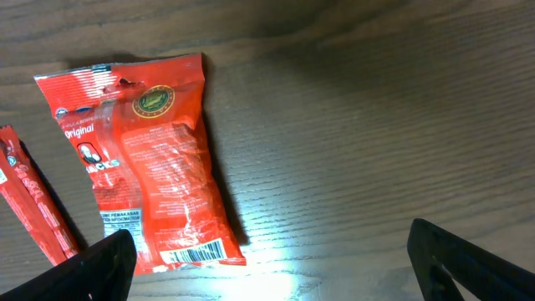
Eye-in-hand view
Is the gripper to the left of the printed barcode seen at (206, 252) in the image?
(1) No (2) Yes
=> 1
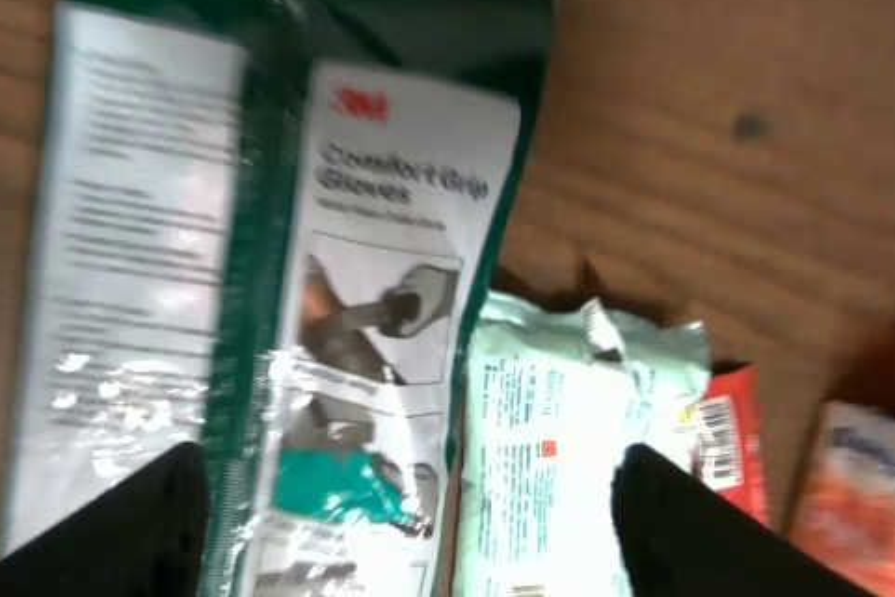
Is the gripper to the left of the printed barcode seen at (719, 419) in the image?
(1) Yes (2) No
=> 1
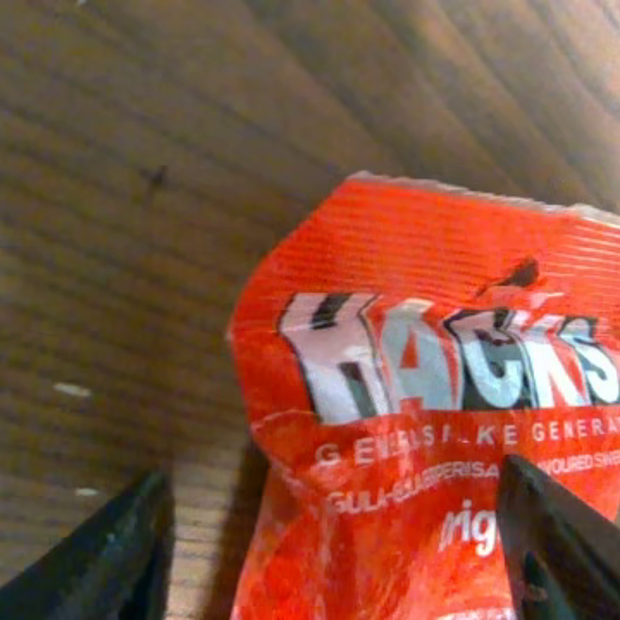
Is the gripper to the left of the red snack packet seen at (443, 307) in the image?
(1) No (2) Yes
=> 2
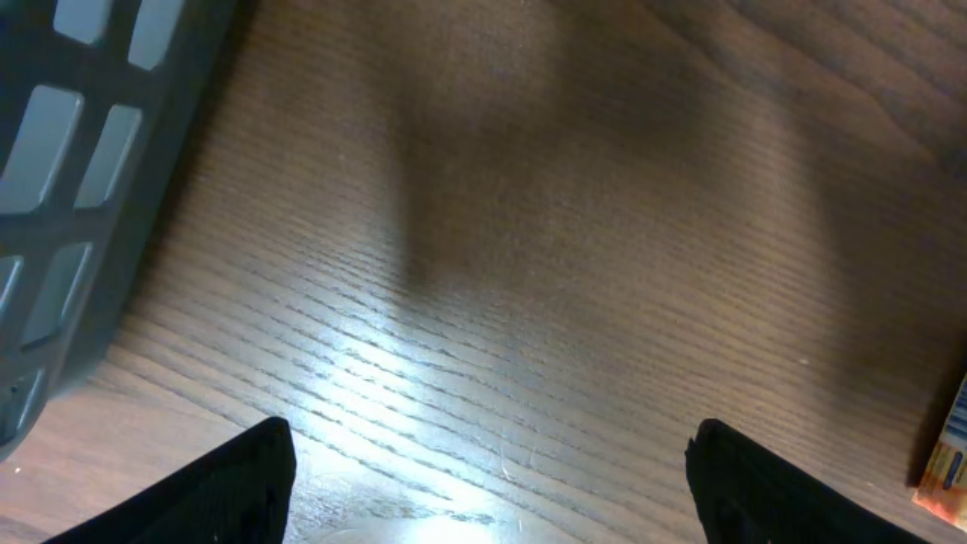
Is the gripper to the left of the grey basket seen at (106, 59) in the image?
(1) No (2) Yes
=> 1
